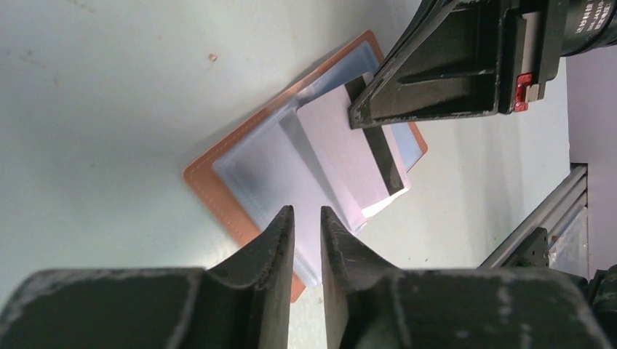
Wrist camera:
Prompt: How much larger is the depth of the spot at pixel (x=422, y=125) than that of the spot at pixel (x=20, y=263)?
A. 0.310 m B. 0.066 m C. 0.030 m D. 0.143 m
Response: D. 0.143 m

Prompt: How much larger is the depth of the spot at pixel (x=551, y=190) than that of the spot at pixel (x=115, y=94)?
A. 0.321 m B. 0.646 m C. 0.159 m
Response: A. 0.321 m

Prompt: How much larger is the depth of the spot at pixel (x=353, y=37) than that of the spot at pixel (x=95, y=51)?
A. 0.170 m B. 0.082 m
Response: B. 0.082 m

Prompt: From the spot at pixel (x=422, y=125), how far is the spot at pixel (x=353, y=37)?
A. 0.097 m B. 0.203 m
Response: A. 0.097 m

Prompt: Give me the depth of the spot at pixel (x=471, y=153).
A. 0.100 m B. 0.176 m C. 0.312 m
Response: C. 0.312 m

